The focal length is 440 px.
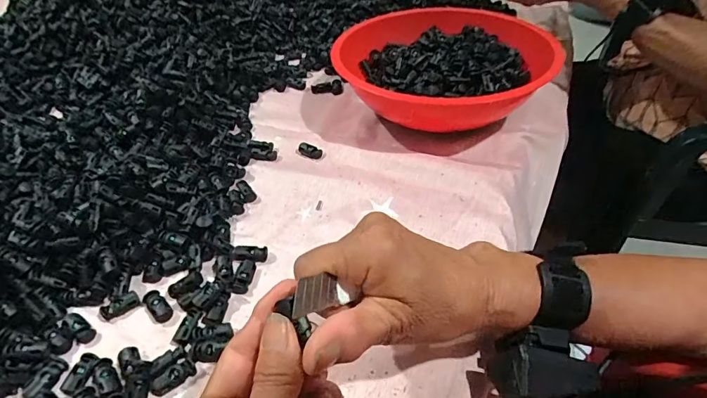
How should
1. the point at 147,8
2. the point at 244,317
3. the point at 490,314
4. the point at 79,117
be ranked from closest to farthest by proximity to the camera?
the point at 490,314 → the point at 244,317 → the point at 79,117 → the point at 147,8

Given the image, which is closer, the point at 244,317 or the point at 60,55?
the point at 244,317

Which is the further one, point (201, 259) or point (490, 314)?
point (201, 259)

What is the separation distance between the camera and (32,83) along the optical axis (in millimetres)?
587

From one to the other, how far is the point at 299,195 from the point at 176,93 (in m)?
0.20

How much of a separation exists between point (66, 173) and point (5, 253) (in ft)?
0.41

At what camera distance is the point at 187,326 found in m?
0.32

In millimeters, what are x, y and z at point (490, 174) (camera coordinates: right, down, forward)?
(134, -24, 426)

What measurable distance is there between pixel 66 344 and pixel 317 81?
410mm

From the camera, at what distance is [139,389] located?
0.28 meters

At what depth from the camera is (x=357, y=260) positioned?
0.755 feet

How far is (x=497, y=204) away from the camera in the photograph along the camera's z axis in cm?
40.5

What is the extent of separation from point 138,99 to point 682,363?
544 millimetres

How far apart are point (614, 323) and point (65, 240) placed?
0.41 m

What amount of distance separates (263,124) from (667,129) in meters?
0.53

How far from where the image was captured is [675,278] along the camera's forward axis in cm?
29.4

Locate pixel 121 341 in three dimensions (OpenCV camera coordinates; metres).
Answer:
(-0.171, 0.105, 0.322)

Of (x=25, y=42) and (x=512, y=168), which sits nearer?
(x=512, y=168)

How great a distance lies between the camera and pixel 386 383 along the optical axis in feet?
0.95

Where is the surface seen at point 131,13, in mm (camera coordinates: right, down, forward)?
(-301, -251, 591)

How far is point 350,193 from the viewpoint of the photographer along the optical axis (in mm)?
428

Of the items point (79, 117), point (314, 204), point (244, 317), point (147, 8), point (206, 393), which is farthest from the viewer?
point (147, 8)

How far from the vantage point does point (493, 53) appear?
50.3 cm
